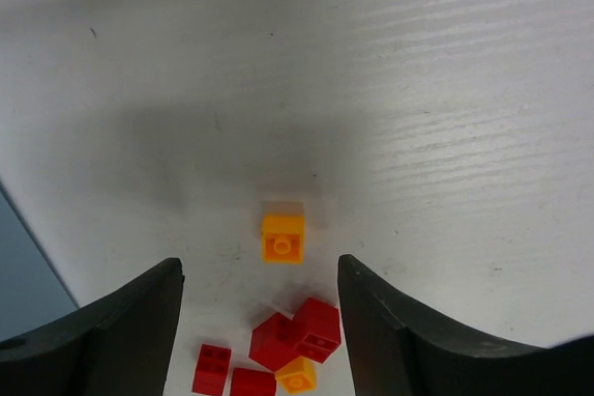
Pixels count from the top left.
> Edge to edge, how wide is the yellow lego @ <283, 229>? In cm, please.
1.6 centimetres
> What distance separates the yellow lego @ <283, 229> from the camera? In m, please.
0.156 metres
